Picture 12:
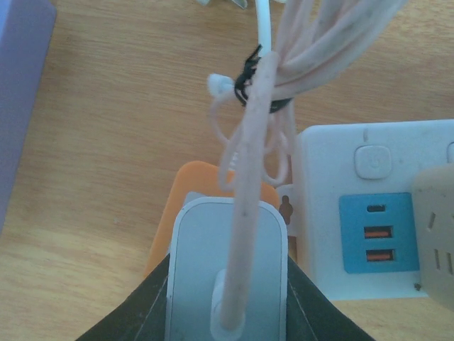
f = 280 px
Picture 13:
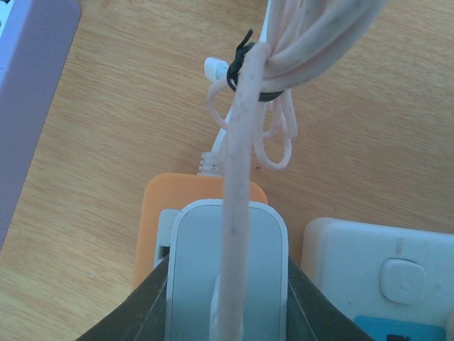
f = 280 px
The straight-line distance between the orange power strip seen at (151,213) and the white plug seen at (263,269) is 5 centimetres.
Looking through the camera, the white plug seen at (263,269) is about 7 centimetres away.
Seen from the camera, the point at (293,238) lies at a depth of 13 centimetres.
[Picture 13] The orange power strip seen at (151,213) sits 11 centimetres from the camera.
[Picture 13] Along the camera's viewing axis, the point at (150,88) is 15 centimetres out.
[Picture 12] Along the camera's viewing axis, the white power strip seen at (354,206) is 12 centimetres out.
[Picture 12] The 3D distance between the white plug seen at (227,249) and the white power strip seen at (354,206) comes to 8 centimetres.
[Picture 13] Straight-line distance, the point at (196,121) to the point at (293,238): 8 centimetres.
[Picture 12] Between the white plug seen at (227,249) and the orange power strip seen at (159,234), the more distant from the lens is the orange power strip.
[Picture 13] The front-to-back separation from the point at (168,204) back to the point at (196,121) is 3 centimetres.
